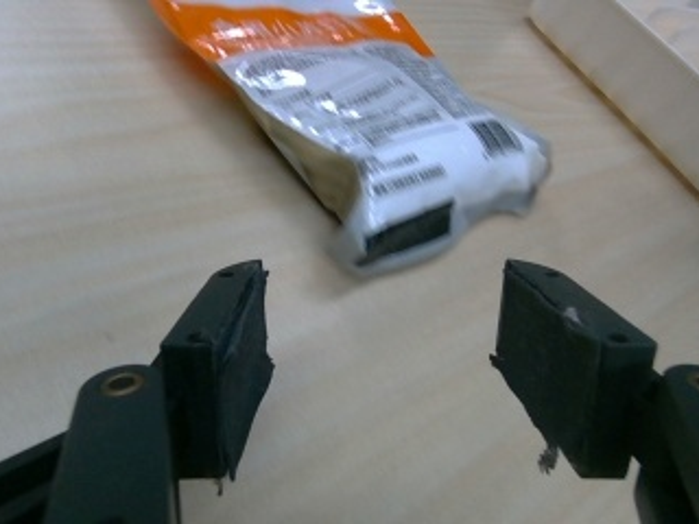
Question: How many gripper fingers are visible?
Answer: Two fingers

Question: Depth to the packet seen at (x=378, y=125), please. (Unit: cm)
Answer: About 18.0 centimeters.

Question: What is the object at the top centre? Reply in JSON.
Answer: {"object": "orange and white plastic packet"}

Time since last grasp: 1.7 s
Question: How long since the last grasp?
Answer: It has been 1.7 s since the last grasp.

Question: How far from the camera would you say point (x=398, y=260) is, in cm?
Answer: About 17.3 centimeters.

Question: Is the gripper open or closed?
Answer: The gripper is open.

